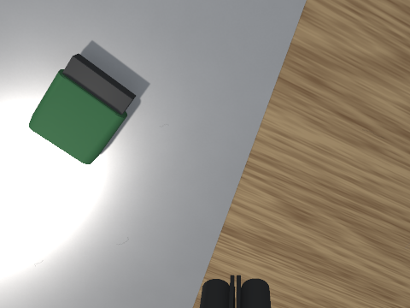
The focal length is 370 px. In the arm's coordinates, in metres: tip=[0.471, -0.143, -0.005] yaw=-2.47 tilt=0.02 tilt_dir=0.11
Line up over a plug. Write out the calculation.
Plug: pixel (81, 110)
Going straight down, the gripper lands at: (241, 171)
Error right in the picture ≈ -0.076 m
Error up in the picture ≈ 0.039 m
Picture right, in the arm's axes = (cos(yaw), sin(yaw)) = (cos(-2.47), sin(-2.47)) = (-0.783, -0.622)
Picture up, in the arm's axes = (-sin(yaw), cos(yaw)) = (0.622, -0.783)
Move = error right × picture right + error up × picture up = -0.076 × (-0.783, -0.622) + 0.039 × (0.622, -0.783) = (0.084, 0.017) m
Target = tip + move = (0.471, -0.143) + (0.084, 0.017) = (0.555, -0.126) m
Length of the move = √(0.084² + 0.017²) = 0.086 m
Already lined up (within 0.02 m)? 0.086 ≥ 0.02, so no
